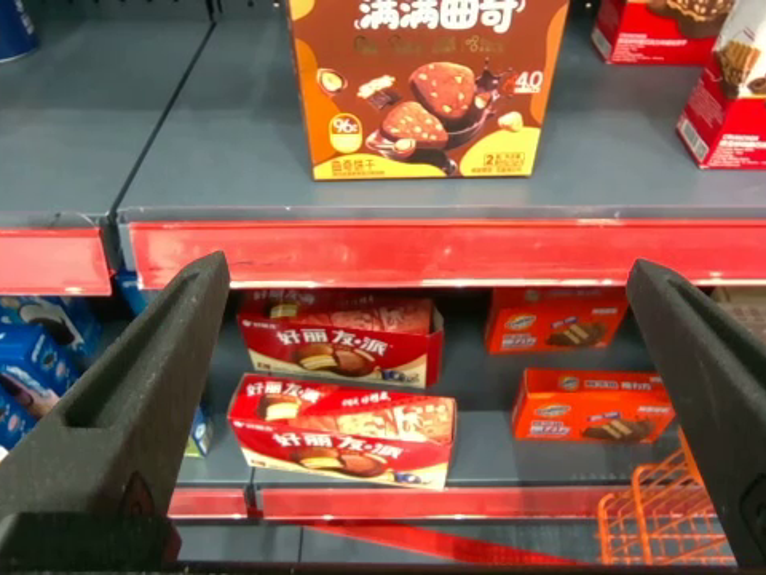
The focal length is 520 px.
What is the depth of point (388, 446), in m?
0.507
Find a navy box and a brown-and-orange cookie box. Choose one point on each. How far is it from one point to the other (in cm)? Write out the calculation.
Navy box: at (8, 352), depth ≈ 53.2 cm
Brown-and-orange cookie box: at (318, 428), depth ≈ 50.2 cm
Gap across the image ≈ 33.2 cm
Depth gap = 53.2 - 50.2 = 3.0 cm
Straight-line distance = √(gap across the image² + depth gap²) = √(33.2² + 3.0²) = 33.3 cm
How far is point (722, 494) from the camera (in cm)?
8.7
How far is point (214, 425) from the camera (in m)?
0.621
